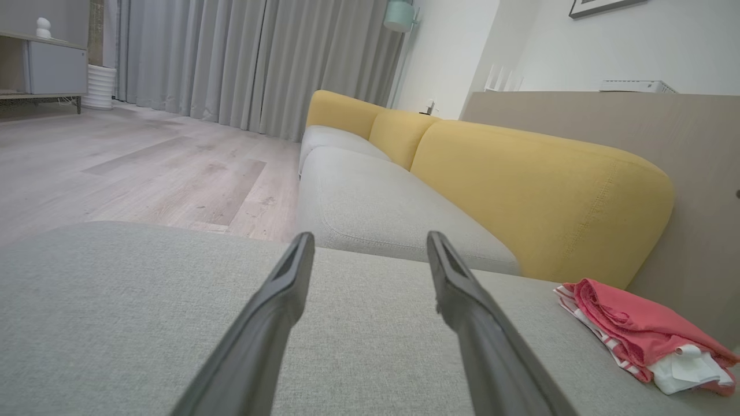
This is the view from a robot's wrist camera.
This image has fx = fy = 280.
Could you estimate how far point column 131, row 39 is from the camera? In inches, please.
107.8 inches
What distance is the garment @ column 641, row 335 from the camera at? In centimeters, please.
32.9 centimeters
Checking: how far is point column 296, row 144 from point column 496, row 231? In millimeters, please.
2885 millimeters
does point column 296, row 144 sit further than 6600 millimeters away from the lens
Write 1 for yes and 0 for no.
0
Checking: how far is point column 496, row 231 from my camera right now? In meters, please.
0.906 meters
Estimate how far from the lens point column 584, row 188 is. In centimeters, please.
67.5 centimeters
